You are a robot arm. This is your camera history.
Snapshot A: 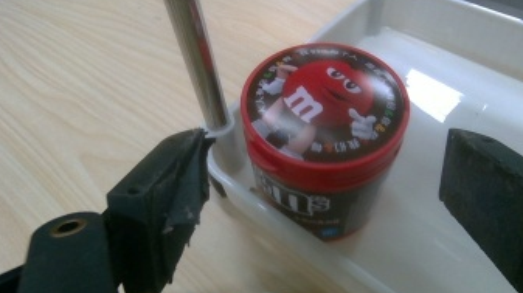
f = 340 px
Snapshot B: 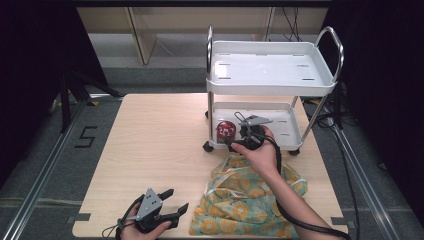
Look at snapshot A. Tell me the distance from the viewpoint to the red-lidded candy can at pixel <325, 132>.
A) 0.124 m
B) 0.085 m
A
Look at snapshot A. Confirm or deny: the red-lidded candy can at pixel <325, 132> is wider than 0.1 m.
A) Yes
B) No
B
